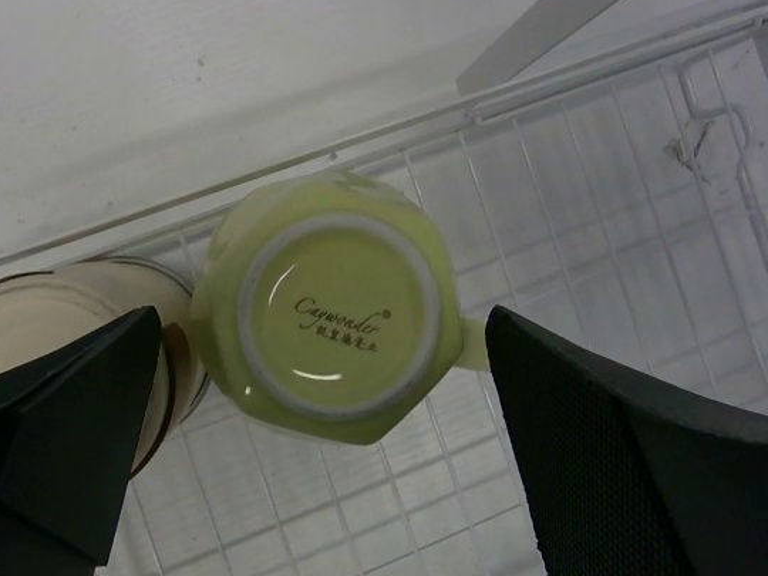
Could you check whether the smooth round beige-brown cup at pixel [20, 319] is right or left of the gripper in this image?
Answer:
left
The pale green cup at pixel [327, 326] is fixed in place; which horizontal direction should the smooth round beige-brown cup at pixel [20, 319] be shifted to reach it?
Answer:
right
